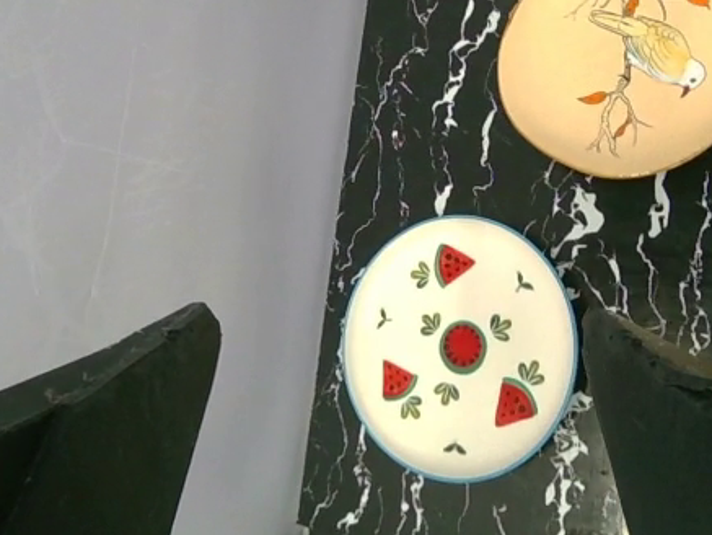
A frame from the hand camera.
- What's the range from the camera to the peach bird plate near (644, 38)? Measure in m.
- approx. 0.444m
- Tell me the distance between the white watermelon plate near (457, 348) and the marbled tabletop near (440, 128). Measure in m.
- approx. 0.191m
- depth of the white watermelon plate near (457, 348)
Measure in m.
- approx. 0.507m
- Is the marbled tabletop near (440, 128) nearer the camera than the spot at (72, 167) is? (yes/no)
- no
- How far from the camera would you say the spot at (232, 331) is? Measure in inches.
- approx. 21.7in
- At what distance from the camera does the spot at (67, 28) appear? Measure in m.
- approx. 0.417m
